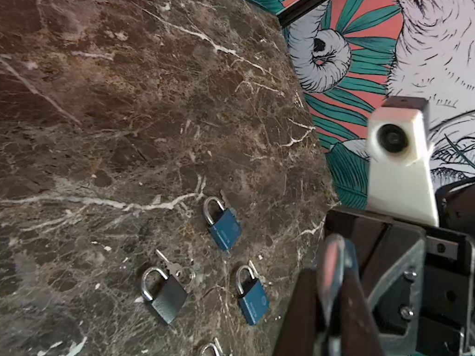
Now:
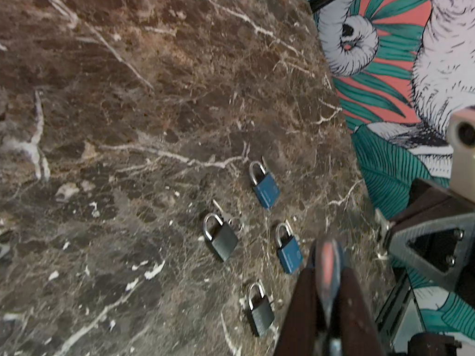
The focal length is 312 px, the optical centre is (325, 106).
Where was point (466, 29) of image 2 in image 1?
[439, 41]
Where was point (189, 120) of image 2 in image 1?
[128, 157]
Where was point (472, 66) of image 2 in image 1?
[447, 78]
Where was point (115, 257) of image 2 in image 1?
[12, 344]
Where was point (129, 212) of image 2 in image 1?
[37, 282]
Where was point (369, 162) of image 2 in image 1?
[347, 183]
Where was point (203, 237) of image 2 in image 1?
[141, 298]
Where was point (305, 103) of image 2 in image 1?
[273, 125]
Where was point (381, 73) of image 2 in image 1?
[355, 88]
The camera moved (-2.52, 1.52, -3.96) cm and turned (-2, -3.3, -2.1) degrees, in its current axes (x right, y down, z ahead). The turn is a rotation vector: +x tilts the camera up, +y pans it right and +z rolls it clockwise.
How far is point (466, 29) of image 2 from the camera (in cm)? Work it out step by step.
Same point in image 1: (439, 41)
Lens distortion: small, but non-square pixels can throw off triangulation
Estimated depth ≈ 75.0 cm
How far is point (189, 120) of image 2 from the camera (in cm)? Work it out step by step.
Same point in image 1: (128, 157)
Lens distortion: small
With the camera's turn undone = (128, 157) rotated by (2, 3.3, 2.1) degrees = (152, 138)
Shift in x = 152 − 189 = -37 px
Pixels from centre = 152 − 325 = -173 px
Depth = (focal length × move right − pixels from centre × move ahead) ÷ shift = (312 × (-2.52) − (-173) × (-3.96)) ÷ (-37) = (-786.24 − 685.08) ÷ (-37) = -1471.32 ÷ (-37) = 39.8 cm
